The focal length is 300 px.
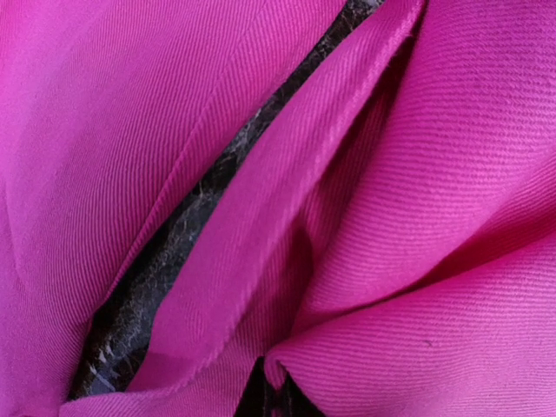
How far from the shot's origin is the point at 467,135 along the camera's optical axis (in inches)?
2.30

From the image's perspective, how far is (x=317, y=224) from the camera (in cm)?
9.2

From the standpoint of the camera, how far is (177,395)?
0.104m

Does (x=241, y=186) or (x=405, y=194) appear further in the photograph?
(x=241, y=186)

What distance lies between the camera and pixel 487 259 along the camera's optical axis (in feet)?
0.249

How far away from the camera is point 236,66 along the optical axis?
0.320ft

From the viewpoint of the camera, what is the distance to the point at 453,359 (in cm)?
6.7

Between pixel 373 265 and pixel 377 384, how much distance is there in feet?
0.112

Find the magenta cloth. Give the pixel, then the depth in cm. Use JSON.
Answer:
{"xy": [417, 174], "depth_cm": 6.6}

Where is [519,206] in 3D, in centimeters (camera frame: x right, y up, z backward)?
(7.7, 0.1, -7.0)

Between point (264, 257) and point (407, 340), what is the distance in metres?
0.049

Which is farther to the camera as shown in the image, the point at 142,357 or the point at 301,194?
the point at 142,357

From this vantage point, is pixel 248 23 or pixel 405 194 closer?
pixel 405 194

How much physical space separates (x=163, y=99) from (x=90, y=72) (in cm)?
5.7

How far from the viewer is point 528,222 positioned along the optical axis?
0.231 feet

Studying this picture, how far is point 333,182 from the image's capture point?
0.090m

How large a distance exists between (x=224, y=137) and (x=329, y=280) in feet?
0.200

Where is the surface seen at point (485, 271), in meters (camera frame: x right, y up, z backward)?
(0.062, -0.018, -0.070)
